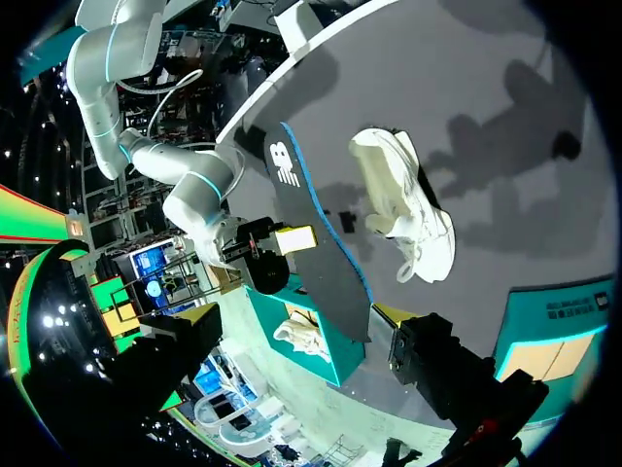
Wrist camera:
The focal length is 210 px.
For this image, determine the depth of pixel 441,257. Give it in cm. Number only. 28.2
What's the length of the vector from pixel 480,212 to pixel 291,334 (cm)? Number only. 64.0
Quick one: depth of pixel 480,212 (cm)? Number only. 25.4
